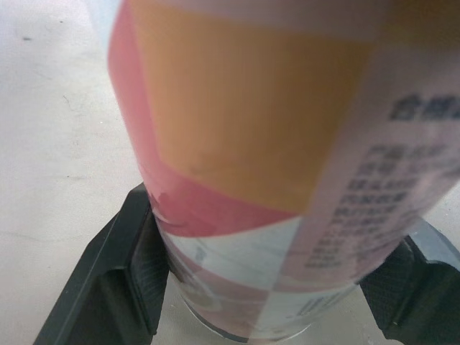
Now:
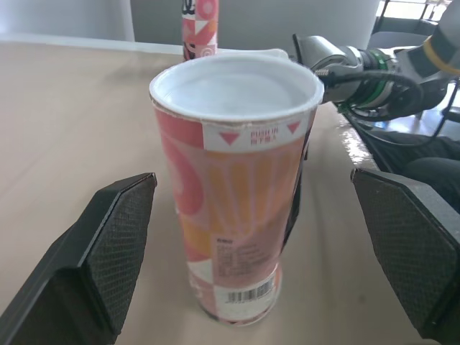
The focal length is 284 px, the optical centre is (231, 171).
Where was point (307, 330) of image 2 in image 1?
out of view
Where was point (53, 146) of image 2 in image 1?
out of view
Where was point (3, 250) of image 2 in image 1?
out of view
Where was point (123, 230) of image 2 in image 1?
on the gripper
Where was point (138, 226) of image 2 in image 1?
on the gripper
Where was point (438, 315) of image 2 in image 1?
on the gripper
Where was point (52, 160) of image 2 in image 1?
out of view
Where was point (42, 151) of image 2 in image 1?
out of view
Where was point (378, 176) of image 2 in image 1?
on the gripper
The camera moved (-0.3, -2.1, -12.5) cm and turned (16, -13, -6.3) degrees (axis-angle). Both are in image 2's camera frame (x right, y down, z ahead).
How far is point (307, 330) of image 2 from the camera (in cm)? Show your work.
Same point in image 1: out of view, so can't triangulate
Depth by eye ≈ 16.7 cm
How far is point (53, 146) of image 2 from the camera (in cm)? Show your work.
Same point in image 1: out of view, so can't triangulate
Depth by eye ≈ 31.5 cm
